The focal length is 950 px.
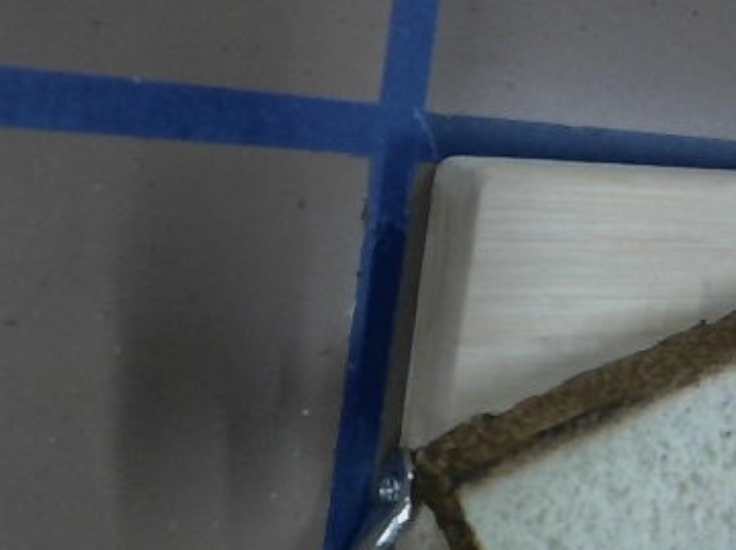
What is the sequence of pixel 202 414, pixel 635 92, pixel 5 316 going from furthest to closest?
pixel 635 92, pixel 202 414, pixel 5 316

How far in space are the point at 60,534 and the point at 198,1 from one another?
4.01 inches

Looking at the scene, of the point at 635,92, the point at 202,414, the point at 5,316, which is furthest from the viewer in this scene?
the point at 635,92

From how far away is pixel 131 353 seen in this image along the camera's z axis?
17.4 centimetres

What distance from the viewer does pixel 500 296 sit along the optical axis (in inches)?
7.42

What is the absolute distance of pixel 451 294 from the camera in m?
0.186

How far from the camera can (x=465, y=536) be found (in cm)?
18.4

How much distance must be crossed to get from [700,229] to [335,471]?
0.093 meters

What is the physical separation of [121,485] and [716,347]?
12.6cm

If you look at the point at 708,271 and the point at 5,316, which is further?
the point at 708,271

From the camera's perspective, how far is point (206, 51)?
168 mm

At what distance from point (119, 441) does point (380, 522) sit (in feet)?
0.191

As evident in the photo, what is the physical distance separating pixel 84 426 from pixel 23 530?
23mm

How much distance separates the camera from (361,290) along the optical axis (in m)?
0.192

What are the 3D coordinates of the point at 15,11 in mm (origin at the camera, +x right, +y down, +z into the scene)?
(-57, -43, 153)

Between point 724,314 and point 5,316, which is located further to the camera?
point 724,314

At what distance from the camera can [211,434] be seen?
0.607ft

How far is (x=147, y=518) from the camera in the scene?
0.183 m

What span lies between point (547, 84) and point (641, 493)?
0.087 meters

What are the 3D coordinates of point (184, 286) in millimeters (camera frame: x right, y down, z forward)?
(-34, 2, 176)

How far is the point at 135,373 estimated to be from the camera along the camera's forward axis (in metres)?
0.176

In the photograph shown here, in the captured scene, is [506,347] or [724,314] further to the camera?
[724,314]

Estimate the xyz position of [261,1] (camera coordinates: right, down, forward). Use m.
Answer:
(-0.019, -0.049, 0.170)
